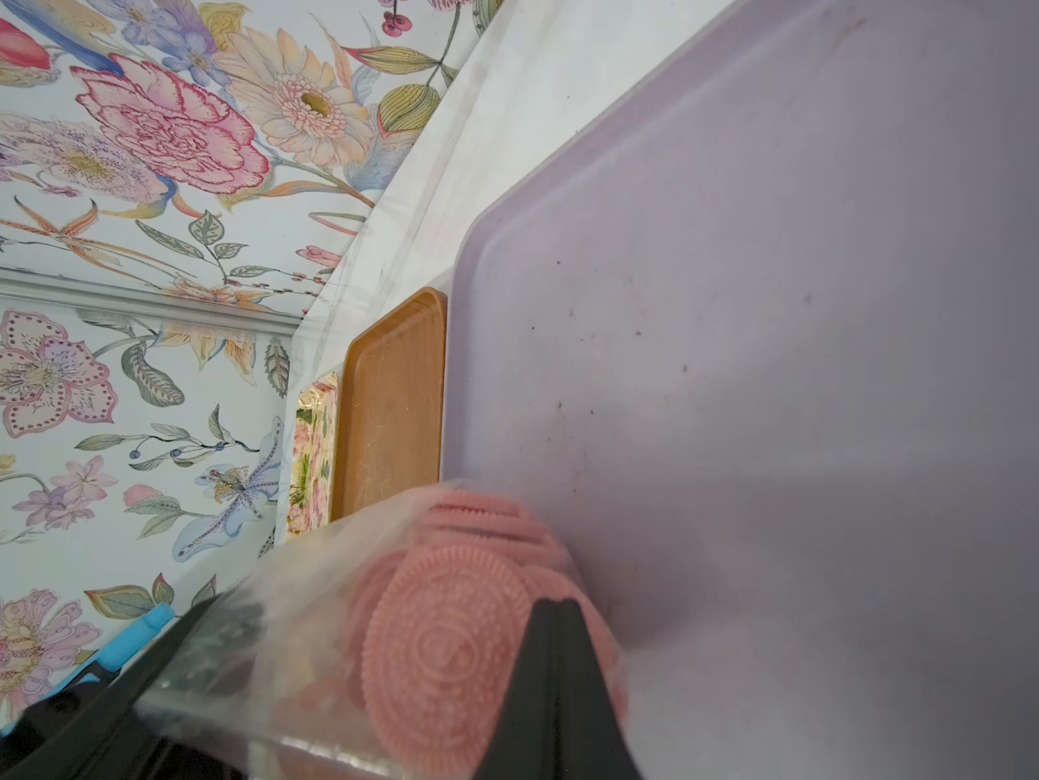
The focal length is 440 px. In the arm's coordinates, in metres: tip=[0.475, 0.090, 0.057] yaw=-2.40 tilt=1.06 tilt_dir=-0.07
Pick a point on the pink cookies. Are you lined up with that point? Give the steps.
Pink cookies: pixel (444, 652)
Spot straight below the gripper: (671, 604)
Offset right in the image ≈ -0.012 m
Offset up in the image ≈ -0.003 m
Image right, in the arm's axes = (cos(yaw), sin(yaw)) = (cos(-2.40), sin(-2.40)) = (-0.737, -0.675)
Image up, in the arm's axes = (-sin(yaw), cos(yaw)) = (0.675, -0.737)
Move = offset right * image right + offset up * image up = -0.012 * (-0.737, -0.675) + (-0.003) * (0.675, -0.737) = (0.007, 0.010) m
Goal = tip + move = (0.475, 0.090) + (0.007, 0.010) = (0.482, 0.100) m
Length of the move = sqrt(0.007^2 + 0.010^2) = 0.012 m
Lined up (within 0.02 m)? 0.012 < 0.02, so yes
